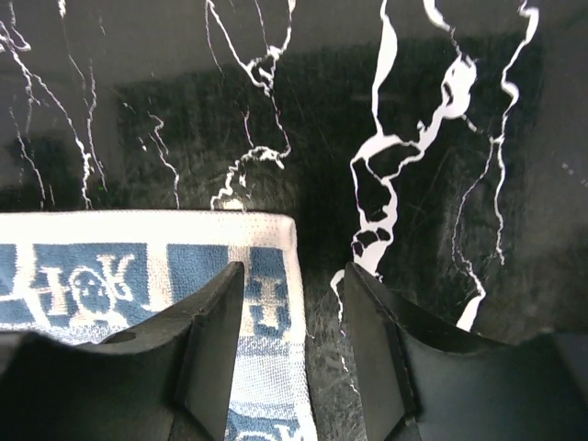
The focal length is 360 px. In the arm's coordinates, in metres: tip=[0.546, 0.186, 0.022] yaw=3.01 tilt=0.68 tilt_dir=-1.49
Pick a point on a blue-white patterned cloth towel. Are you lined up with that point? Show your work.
Blue-white patterned cloth towel: at (84, 276)
Spot straight below the gripper: (296, 265)
Gap right in the image ≈ -0.105 m
Gap up in the image ≈ -0.009 m
Image right, in the arm's axes = (cos(yaw), sin(yaw)) = (cos(3.01), sin(3.01)) = (-0.991, 0.131)
Image up, in the arm's axes = (-sin(yaw), cos(yaw)) = (-0.131, -0.991)
Move = gap right * image right + gap up * image up = -0.105 * (-0.991, 0.131) + (-0.009) * (-0.131, -0.991) = (0.105, -0.005) m
Goal = tip + move = (0.546, 0.186) + (0.105, -0.005) = (0.651, 0.181) m
Distance to move = sqrt(0.105^2 + (-0.005)^2) = 0.105 m
Lined up (within 0.02 m)? 0.105 >= 0.02, so no
